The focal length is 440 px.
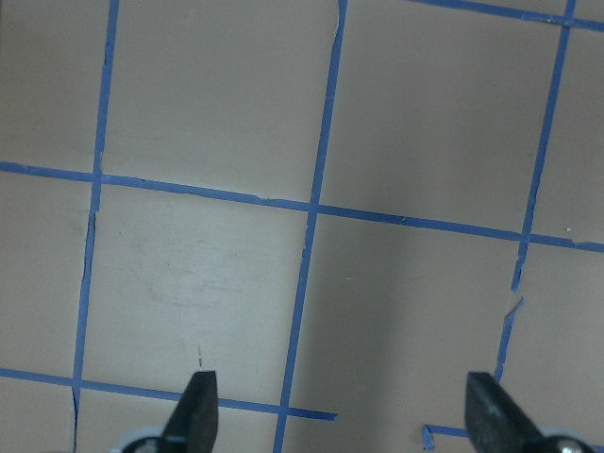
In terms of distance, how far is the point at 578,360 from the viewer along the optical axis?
0.506m

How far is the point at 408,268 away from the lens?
0.493m

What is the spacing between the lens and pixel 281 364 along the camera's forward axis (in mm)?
502

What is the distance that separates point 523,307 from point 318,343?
238mm

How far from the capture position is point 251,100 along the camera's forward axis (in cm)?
47.3

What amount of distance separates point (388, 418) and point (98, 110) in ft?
1.563

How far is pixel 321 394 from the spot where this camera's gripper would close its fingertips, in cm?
37.2

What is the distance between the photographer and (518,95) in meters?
0.475

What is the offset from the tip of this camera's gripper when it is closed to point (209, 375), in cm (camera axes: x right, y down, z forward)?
(-4.4, -0.9, -1.6)

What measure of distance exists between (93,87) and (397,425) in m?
0.511

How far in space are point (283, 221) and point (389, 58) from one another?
0.210 metres

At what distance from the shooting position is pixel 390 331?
500 mm

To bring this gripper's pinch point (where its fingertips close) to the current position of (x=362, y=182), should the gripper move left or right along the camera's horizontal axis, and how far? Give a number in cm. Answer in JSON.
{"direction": "right", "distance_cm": 5.1}

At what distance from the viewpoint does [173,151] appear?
18.79 inches

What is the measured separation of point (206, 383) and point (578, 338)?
510mm

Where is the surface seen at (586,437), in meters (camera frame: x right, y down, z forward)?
(0.333, 0.252, 0.515)

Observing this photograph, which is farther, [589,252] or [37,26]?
[589,252]

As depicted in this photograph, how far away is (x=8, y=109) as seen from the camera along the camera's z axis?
47.1 centimetres

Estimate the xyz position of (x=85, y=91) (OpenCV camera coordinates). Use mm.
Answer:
(-238, -145, 470)

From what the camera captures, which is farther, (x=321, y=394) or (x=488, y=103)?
(x=321, y=394)

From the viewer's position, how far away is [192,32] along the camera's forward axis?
1.526 feet

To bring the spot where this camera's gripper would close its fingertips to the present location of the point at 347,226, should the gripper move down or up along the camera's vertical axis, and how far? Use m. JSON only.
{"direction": "up", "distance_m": 0.057}

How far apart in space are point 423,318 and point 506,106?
0.252m

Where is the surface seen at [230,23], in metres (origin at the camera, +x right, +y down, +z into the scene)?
(-0.080, -0.216, 0.464)

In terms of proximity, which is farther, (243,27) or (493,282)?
(493,282)
